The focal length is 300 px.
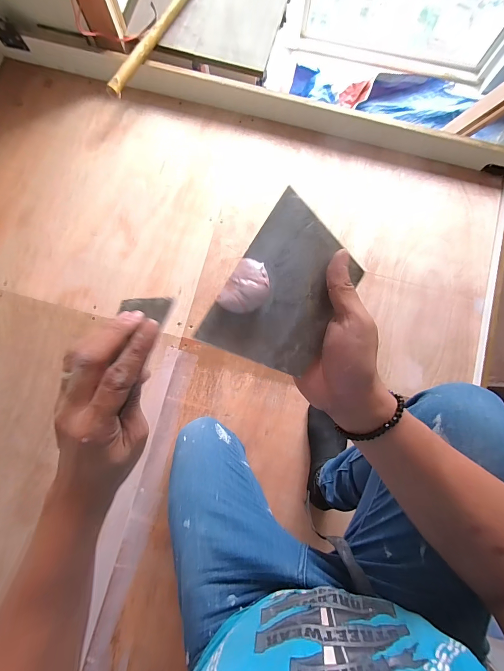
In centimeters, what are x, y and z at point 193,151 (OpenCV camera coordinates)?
(-17.0, -53.6, 88.8)

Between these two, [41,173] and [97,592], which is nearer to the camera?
[97,592]

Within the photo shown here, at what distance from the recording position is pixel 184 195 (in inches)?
34.19

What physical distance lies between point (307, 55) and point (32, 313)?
1.550 m

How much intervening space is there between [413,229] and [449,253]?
0.118 metres

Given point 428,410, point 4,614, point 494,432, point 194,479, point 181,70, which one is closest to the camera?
point 4,614

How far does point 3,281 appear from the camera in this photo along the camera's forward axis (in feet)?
2.653

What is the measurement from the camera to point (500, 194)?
0.870 m

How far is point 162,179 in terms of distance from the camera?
88.0 cm

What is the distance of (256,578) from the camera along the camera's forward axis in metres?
0.443

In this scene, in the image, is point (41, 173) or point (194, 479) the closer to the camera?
point (194, 479)

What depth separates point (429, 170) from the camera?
0.879m

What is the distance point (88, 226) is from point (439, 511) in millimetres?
967

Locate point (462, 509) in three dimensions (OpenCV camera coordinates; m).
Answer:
(0.179, 0.148, 0.259)

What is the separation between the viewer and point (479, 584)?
0.928 feet

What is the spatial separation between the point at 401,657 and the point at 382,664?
1.7 cm

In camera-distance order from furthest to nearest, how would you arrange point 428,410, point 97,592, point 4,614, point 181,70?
point 181,70 → point 97,592 → point 428,410 → point 4,614

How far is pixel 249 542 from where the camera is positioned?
472 millimetres

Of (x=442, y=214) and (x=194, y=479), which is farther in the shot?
(x=442, y=214)

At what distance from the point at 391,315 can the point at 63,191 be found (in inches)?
38.36

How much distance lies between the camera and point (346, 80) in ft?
4.221

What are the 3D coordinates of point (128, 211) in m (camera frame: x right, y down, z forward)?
(-0.349, -0.350, 0.860)

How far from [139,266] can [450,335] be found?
860mm
